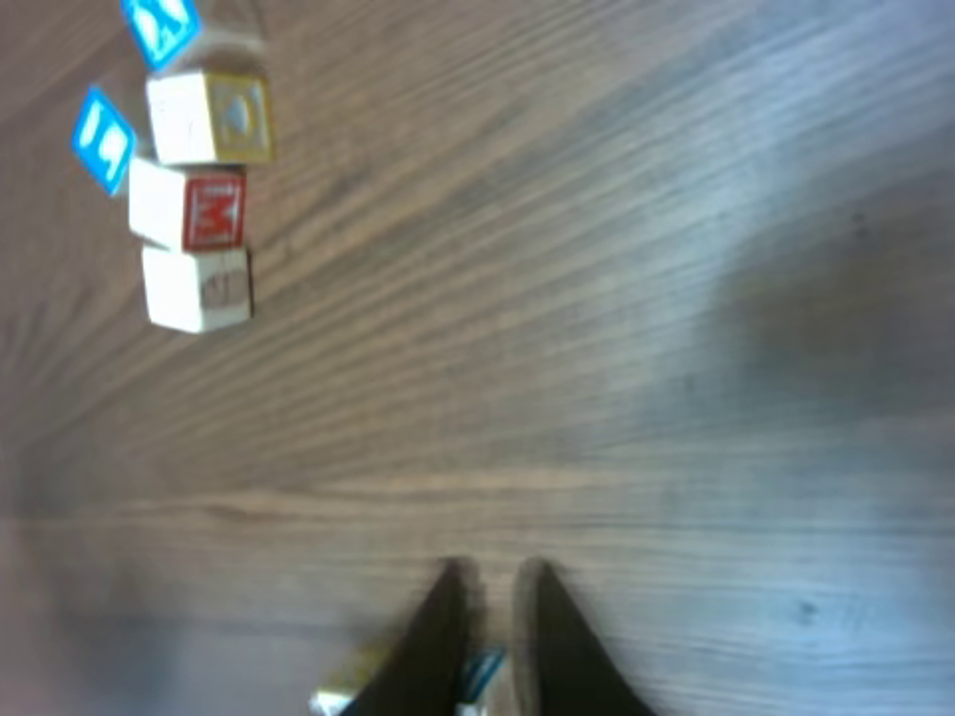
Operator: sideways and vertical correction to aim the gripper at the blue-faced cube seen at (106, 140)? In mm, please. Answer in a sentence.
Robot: For the TCP to aim directly at the blue-faced cube seen at (106, 140), the required in-plane correction is 153 mm left and 44 mm up.
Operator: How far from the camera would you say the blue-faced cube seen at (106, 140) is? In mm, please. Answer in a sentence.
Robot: The blue-faced cube seen at (106, 140) is at a depth of 250 mm.
